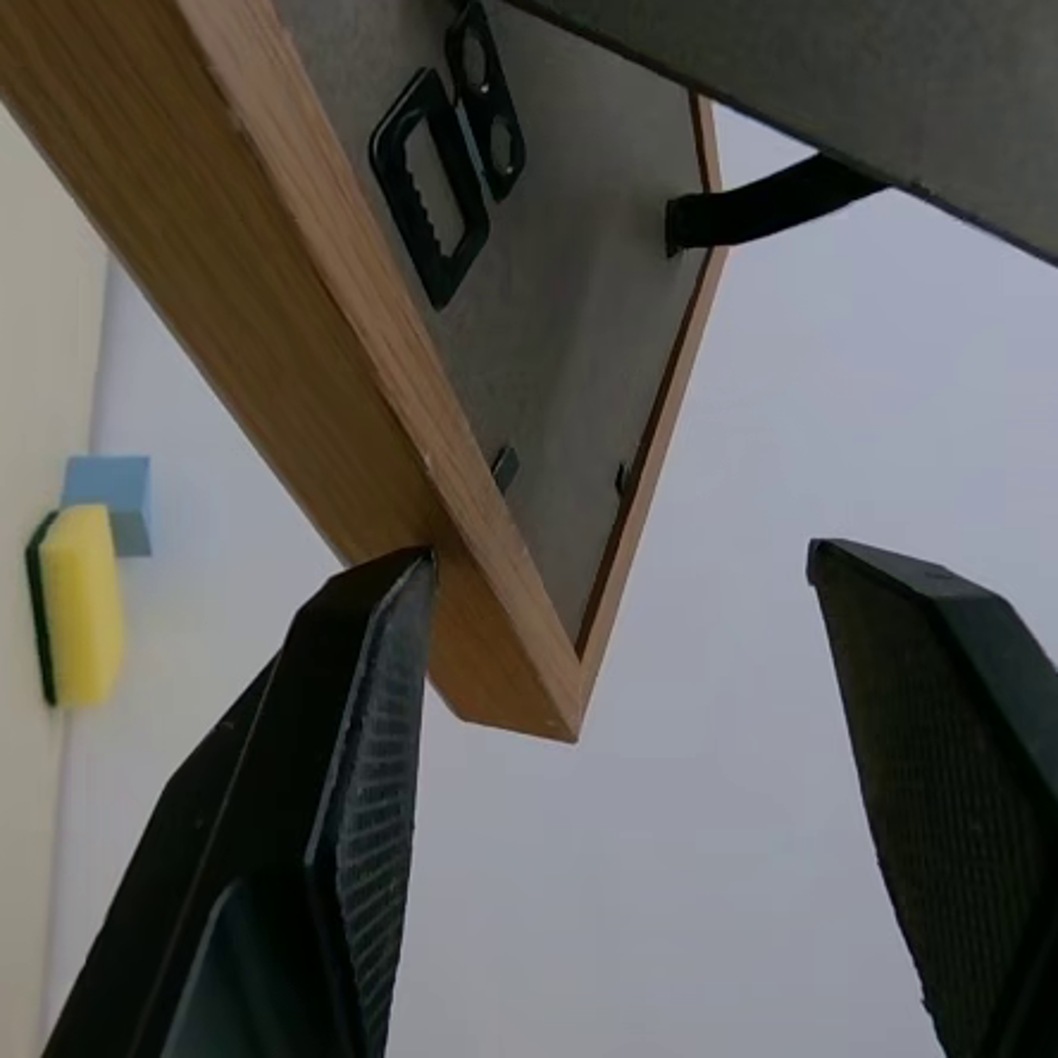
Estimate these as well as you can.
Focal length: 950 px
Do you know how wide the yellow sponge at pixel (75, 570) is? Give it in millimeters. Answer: 42
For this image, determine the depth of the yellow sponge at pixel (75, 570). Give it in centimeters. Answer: 48.0
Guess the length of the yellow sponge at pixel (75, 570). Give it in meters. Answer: 0.104
